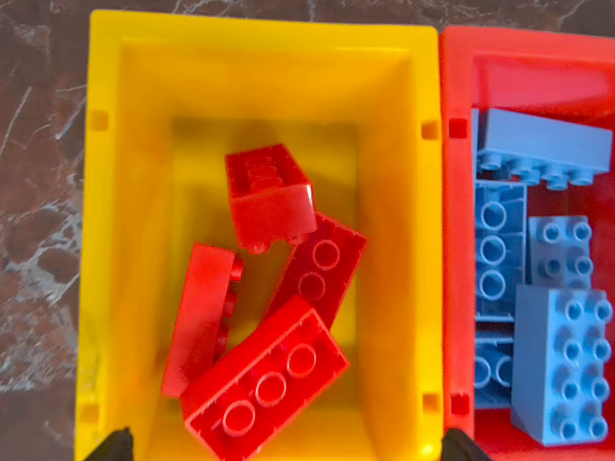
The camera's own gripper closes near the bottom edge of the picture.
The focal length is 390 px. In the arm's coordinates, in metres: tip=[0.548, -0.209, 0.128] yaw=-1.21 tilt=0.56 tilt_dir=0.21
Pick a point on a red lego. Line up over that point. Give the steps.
Red lego: pixel (259, 386)
Where the gripper would land: (272, 378)
Offset right in the image ≈ -0.005 m
Offset up in the image ≈ -0.002 m
Image right, in the arm's axes = (cos(yaw), sin(yaw)) = (cos(-1.21), sin(-1.21)) = (0.353, -0.936)
Image up, in the arm's axes = (-sin(yaw), cos(yaw)) = (0.936, 0.353)
Move = offset right × image right + offset up × image up = -0.005 × (0.353, -0.936) + (-0.002) × (0.936, 0.353) = (-0.004, 0.004) m
New position = tip + move = (0.548, -0.209) + (-0.004, 0.004) = (0.544, -0.205) m
Distance to move = √((-0.004)² + 0.004²) = 0.006 m
Already lined up (within 0.02 m)? 0.006 < 0.02, so yes
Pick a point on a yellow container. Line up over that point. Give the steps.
Yellow container: pixel (202, 88)
Where the gripper would land: (272, 378)
Offset right in the image ≈ -0.029 m
Offset up in the image ≈ 0.115 m
Image right, in the arm's axes = (cos(yaw), sin(yaw)) = (cos(-1.21), sin(-1.21)) = (0.353, -0.936)
Image up, in the arm's axes = (-sin(yaw), cos(yaw)) = (0.936, 0.353)
Move = offset right × image right + offset up × image up = -0.029 × (0.353, -0.936) + 0.115 × (0.936, 0.353) = (0.097, 0.068) m
New position = tip + move = (0.548, -0.209) + (0.097, 0.068) = (0.645, -0.141) m
Distance to move = √(0.097² + 0.068²) = 0.118 m
Already lined up (within 0.02 m)? 0.118 ≥ 0.02, so no
